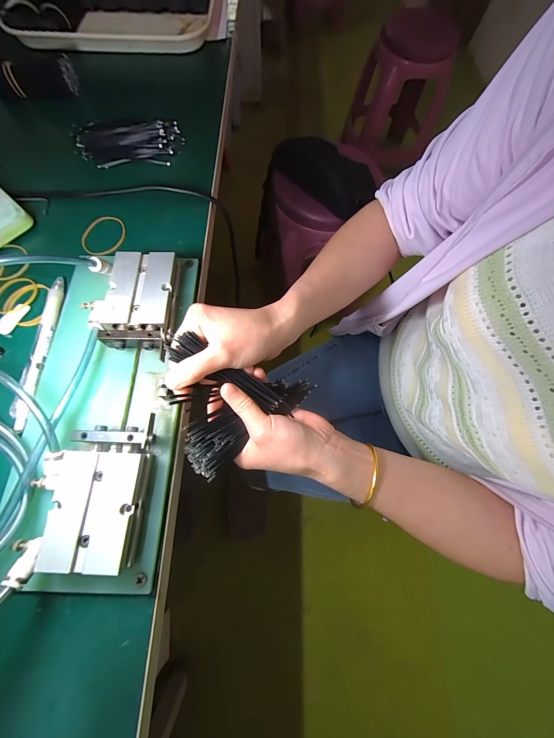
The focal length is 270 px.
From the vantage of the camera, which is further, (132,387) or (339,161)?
(339,161)

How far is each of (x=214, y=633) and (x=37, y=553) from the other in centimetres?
80.8

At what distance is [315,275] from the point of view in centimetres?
26.4

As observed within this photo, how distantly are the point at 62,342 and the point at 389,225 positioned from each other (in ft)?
1.144

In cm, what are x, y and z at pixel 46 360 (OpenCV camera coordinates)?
(-20.5, -0.8, 24.0)

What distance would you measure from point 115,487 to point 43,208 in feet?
1.059

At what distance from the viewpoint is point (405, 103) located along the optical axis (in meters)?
1.279

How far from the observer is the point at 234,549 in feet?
2.869

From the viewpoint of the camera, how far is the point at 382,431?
0.442 metres

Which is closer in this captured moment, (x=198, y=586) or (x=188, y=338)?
(x=188, y=338)

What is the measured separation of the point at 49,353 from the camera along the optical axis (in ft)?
0.793

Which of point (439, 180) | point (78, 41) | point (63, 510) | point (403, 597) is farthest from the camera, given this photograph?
point (403, 597)

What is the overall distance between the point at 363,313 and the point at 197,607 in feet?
2.999

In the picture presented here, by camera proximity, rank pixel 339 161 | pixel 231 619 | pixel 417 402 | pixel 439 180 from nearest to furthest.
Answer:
1. pixel 439 180
2. pixel 417 402
3. pixel 339 161
4. pixel 231 619

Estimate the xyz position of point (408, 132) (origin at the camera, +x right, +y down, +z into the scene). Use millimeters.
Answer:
(647, -1164, 1322)

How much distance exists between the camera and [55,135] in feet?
1.112

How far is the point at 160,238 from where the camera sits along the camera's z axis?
293 mm

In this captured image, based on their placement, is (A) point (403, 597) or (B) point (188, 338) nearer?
(B) point (188, 338)

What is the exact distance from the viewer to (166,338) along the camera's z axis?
0.225 m

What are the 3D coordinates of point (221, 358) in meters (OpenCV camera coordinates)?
(-0.043, -0.008, 0.208)

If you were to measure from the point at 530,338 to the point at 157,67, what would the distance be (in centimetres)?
61.2

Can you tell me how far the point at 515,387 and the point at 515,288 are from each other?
66 millimetres

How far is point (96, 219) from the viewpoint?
297mm
